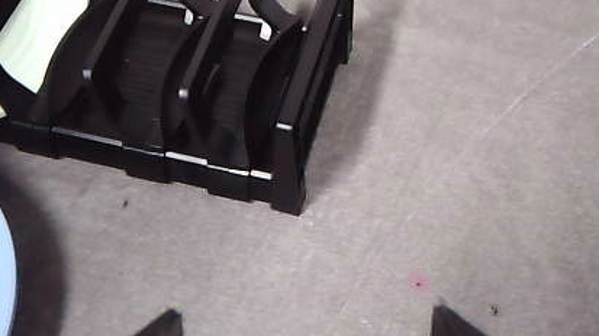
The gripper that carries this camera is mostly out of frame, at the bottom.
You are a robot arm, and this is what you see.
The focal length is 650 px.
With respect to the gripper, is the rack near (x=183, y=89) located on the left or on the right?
From what I can see, left.
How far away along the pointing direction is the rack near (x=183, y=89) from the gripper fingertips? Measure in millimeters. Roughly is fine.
Approx. 180 mm.
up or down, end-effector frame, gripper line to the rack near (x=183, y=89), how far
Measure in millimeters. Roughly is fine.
2 mm up.
